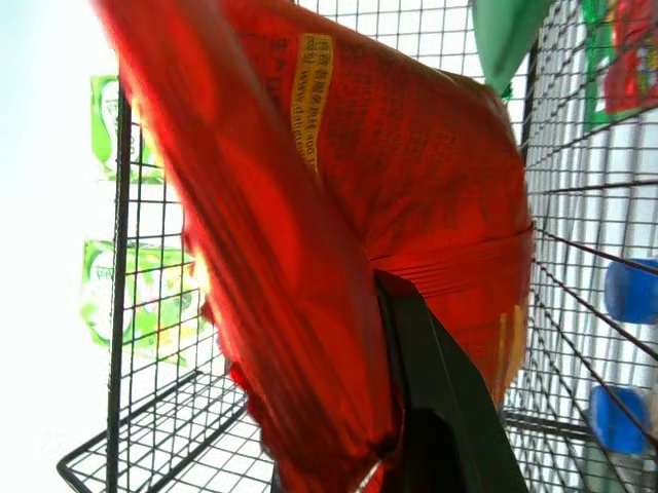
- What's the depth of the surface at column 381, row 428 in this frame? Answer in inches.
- About 2.6 inches from the camera.
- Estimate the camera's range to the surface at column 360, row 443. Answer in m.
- It's about 0.065 meters away.
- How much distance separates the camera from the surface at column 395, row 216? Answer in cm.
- About 10.8 centimeters from the camera.
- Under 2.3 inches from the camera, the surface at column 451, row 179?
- No.
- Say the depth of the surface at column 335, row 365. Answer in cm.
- About 6.3 centimeters.
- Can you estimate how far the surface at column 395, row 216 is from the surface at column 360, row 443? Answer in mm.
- 60 millimeters
